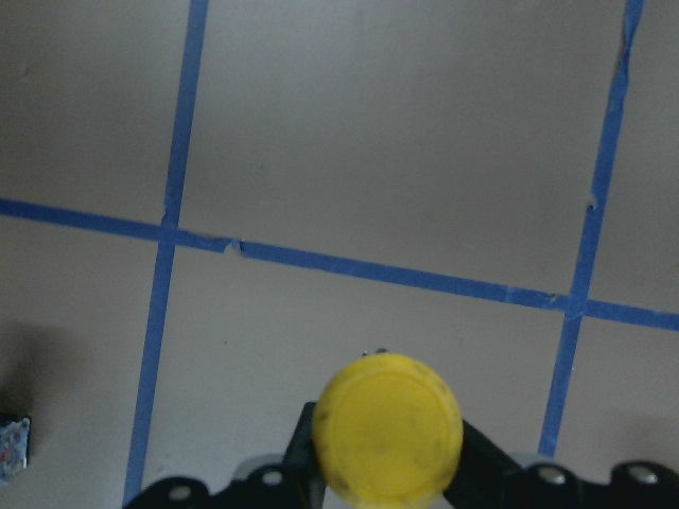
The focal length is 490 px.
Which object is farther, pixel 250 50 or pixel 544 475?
pixel 250 50

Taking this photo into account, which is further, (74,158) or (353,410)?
(74,158)

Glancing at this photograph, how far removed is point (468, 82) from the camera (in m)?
0.28

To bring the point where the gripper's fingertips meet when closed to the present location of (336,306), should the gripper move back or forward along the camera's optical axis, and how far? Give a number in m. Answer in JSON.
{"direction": "forward", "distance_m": 0.129}

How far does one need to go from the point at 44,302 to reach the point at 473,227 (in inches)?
10.18

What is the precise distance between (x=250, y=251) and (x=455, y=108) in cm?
14.4

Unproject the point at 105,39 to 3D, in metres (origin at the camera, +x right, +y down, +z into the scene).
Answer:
(-0.137, -0.125, 0.285)

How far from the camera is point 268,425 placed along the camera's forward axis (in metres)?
0.29

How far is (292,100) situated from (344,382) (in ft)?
0.65

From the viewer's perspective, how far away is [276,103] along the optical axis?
284 mm

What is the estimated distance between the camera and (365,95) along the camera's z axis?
282 mm

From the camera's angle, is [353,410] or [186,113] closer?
[353,410]

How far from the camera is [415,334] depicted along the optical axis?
289mm

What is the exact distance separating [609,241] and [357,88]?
0.17m

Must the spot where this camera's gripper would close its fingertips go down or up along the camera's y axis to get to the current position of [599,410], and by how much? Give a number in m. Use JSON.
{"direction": "down", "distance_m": 0.034}

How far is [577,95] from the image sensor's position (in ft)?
0.91

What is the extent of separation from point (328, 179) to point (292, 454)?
0.19 metres

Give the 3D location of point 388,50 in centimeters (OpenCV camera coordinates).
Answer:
(2.7, -11.6, 28.0)

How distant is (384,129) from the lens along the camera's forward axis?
0.28m

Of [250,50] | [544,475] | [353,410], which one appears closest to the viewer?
[544,475]

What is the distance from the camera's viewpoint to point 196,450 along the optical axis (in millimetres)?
297

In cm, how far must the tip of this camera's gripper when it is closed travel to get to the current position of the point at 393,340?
13.1

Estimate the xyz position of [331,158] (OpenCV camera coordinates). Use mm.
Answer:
(-6, -55, 285)

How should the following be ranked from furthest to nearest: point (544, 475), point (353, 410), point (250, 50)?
1. point (250, 50)
2. point (353, 410)
3. point (544, 475)

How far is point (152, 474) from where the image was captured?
0.983 ft

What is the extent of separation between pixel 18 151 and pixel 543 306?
32.1 centimetres

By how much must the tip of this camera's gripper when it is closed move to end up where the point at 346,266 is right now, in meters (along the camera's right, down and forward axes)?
(-0.009, -0.051, 0.128)
